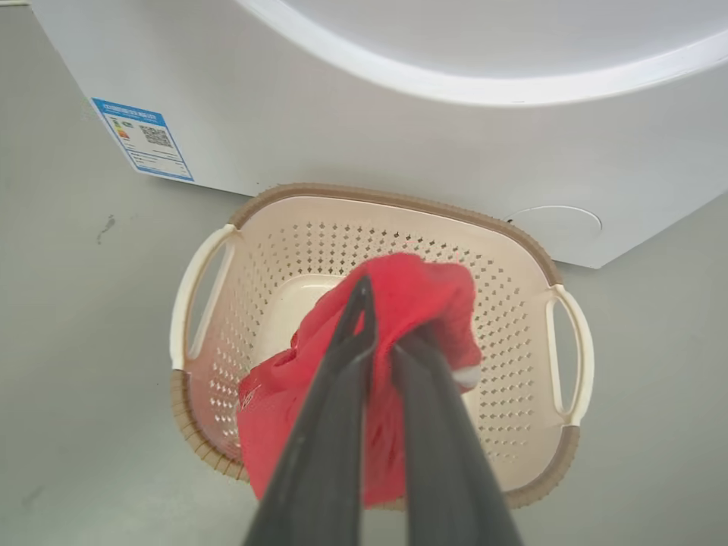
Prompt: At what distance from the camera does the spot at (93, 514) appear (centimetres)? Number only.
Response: 37.1

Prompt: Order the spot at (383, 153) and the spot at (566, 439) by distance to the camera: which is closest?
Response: spot at (566, 439)

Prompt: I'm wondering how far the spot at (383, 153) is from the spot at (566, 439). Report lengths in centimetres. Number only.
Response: 29.0

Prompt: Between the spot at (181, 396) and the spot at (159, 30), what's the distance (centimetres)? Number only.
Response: 27.3

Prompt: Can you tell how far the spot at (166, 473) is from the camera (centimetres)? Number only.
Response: 38.7

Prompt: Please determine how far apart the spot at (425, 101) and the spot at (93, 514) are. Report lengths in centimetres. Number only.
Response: 49.0

